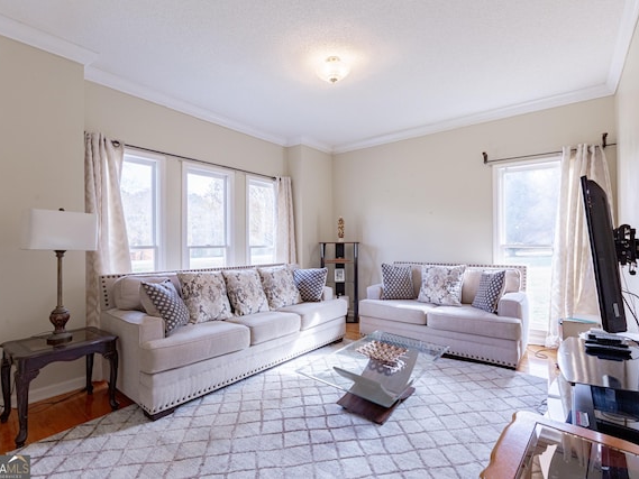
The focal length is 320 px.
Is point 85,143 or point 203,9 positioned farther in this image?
point 85,143

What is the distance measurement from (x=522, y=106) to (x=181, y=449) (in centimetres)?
461

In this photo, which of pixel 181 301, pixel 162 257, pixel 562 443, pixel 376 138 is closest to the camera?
pixel 562 443

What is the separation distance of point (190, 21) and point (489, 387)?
3.64 metres

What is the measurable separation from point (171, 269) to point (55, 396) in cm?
144

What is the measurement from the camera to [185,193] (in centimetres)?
371

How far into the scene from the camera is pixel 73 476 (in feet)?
5.48

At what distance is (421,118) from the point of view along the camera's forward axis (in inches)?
164

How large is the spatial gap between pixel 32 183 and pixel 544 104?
500 cm

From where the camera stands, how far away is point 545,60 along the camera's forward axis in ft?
9.19

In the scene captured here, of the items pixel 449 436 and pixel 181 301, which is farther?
pixel 181 301

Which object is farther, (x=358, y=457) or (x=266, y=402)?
(x=266, y=402)

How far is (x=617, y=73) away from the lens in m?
2.95

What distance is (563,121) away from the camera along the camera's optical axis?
3568 millimetres

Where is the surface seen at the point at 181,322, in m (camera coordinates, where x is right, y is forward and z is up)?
(-1.11, 2.59, -0.67)

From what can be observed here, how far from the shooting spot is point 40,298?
2.51m

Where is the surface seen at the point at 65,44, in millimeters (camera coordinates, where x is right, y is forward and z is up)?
(-2014, 2545, 1549)

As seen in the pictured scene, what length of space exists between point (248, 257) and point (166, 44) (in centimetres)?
259

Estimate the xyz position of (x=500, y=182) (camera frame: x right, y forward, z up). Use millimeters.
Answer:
(2217, 3970, 702)

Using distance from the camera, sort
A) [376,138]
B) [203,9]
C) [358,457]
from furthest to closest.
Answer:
1. [376,138]
2. [203,9]
3. [358,457]

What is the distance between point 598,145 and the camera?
11.0ft

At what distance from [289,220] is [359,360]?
8.99ft

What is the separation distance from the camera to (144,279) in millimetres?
2823
